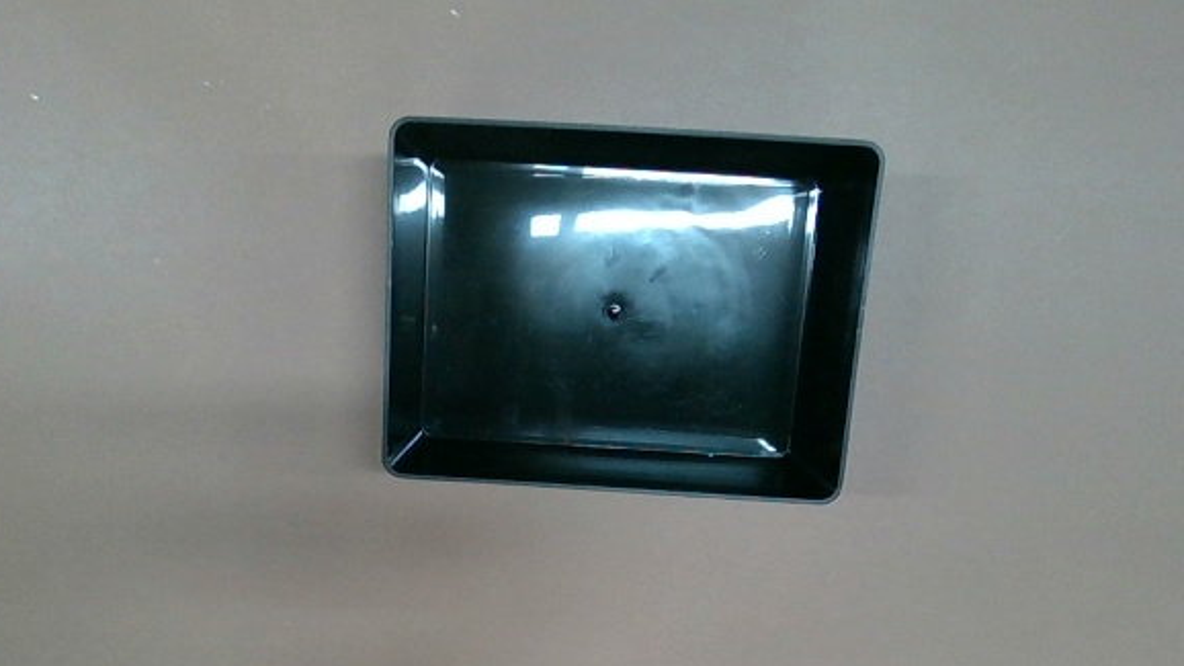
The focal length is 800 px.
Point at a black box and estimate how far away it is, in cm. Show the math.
Position in the image: (853, 318)
Opposite edges: (389, 294), (861, 324)
Size in pixels = √((861 − 389)² + (324 − 294)²) = 473 px
Actual size ≈ 33.8 cm
Depth = focal length × actual size ÷ size in pixels = 800 × 33.8 ÷ 473 = 57.2 cm
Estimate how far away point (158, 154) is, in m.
0.616
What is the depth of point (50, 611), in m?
0.695
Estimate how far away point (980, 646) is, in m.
0.666
